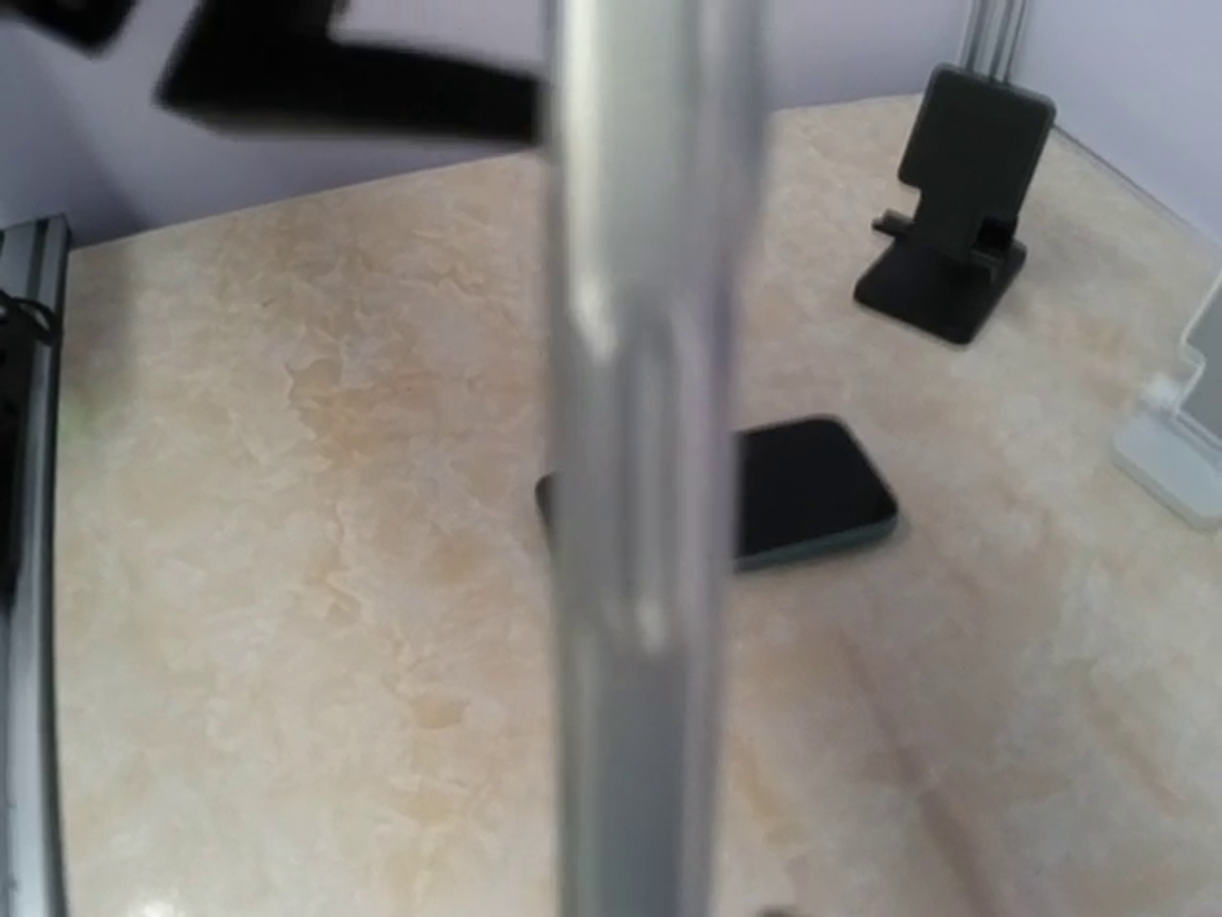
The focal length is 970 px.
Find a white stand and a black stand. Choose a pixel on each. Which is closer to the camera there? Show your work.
White stand: at (1169, 447), depth: about 43.6 cm
Black stand: at (951, 262), depth: about 53.6 cm
Comparison: 43.6 < 53.6
Closer: white stand
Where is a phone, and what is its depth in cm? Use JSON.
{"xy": [812, 491], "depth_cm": 41.1}
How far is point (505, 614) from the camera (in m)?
0.376
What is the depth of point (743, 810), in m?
0.319
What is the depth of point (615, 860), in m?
0.061
